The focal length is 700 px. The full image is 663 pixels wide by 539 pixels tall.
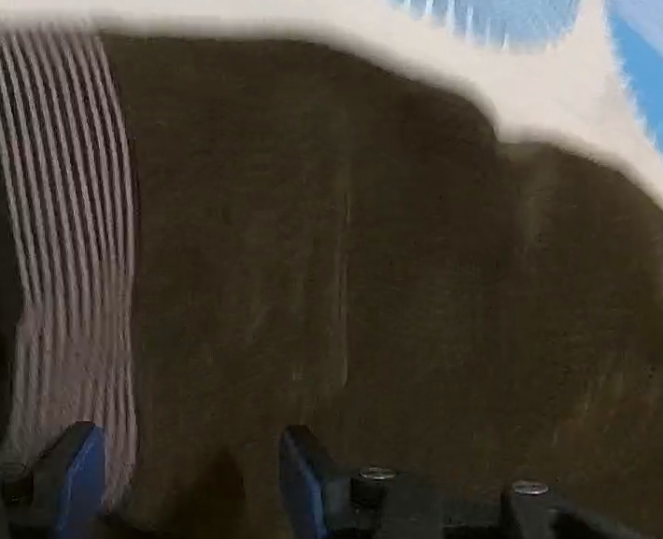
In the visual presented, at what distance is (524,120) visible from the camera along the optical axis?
0.39m

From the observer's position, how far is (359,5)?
342 millimetres

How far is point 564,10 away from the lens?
0.45m

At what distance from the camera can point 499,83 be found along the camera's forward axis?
0.38 metres

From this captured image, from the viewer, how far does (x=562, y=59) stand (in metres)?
0.43

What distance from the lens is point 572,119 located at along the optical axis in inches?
16.41

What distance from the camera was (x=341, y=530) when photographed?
95mm

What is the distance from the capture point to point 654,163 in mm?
460

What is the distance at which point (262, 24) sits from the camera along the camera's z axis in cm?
30.6
